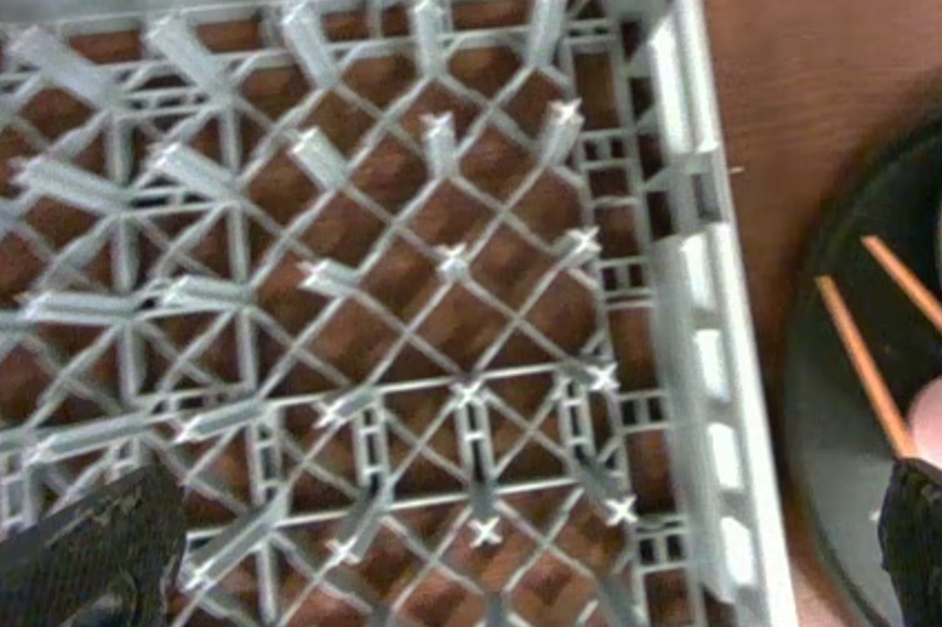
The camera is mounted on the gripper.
Q1. Please say whether the rack lattice located at (x=269, y=178) lies to the right of the robot's hand.
A1. no

Q2. How much farther forward along the gripper's pointing direction is the rack lattice located at (x=269, y=178) than the fingertips? Give it in inches.
A2. around 10.6 in

